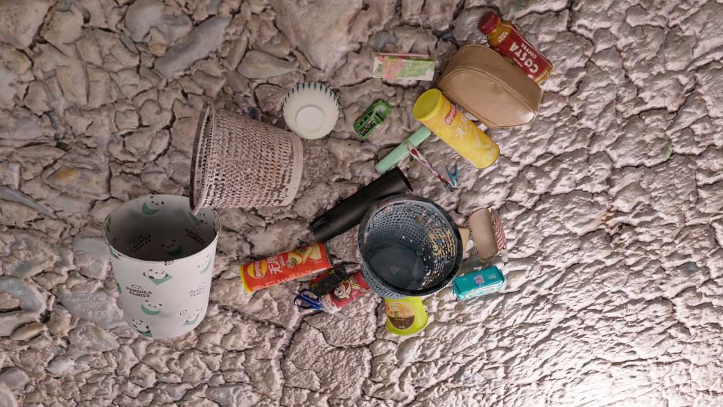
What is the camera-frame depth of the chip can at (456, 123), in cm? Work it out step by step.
Edges: (419, 96), (492, 164)
Physical span across the line of sight ≈ 20.7 cm
Span in the image = sqrt((492 - 419)^2 + (164 - 96)^2) = 100 px
Focal length ≈ 520 px
Distance = focal length * physical span / span in the image = 520 * 20.7 / 100 = 107.6 cm
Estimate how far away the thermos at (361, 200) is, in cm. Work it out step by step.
Edges: (312, 234), (406, 177)
Physical span across the line of sight ≈ 24.7 cm
Span in the image = sqrt((406 - 312)^2 + (234 - 177)^2) = 110 px
Distance = focal length * physical span / span in the image = 520 * 24.7 / 110 = 116.8 cm
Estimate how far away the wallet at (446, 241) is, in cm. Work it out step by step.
Edges: (427, 234), (469, 235)
Physical span across the line of sight ≈ 10.6 cm
Span in the image = sqrt((469 - 427)^2 + (235 - 234)^2) = 42 px
Distance = focal length * physical span / span in the image = 520 * 10.6 / 42 = 131.2 cm
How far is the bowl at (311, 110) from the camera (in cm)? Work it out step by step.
Edges: (311, 82), (311, 139)
Physical span across the line of sight ≈ 11.7 cm
Span in the image = 139 - 82 = 57 px
Distance = focal length * physical span / span in the image = 520 * 11.7 / 57 = 106.7 cm
